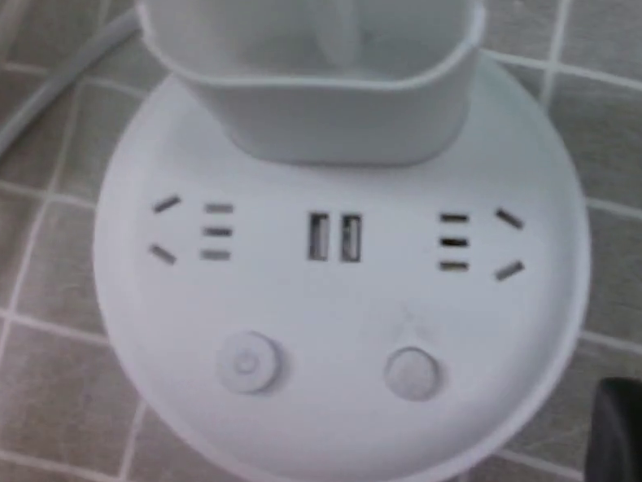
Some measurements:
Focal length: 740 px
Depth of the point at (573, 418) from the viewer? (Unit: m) Roughly 0.204 m.
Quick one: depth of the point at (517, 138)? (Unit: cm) The camera is 19.1 cm from the point at (517, 138).
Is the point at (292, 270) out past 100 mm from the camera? yes
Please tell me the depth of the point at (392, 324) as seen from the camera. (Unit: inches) Roughly 7.4 in.
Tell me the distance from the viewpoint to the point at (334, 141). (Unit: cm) About 17.6 cm.
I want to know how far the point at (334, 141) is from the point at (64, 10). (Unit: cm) 12.2 cm
